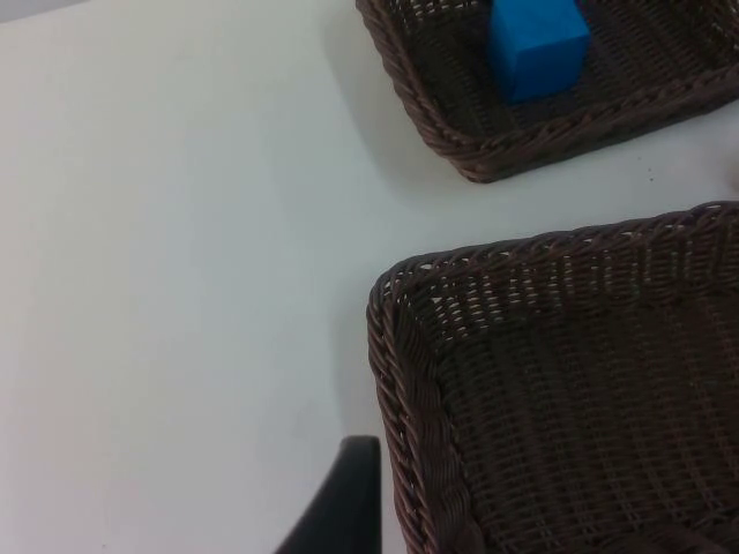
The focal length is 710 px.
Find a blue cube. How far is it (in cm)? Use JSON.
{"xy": [539, 37], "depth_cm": 45.5}
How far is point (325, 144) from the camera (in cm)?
51.2
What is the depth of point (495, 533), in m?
0.372
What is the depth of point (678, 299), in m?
0.428
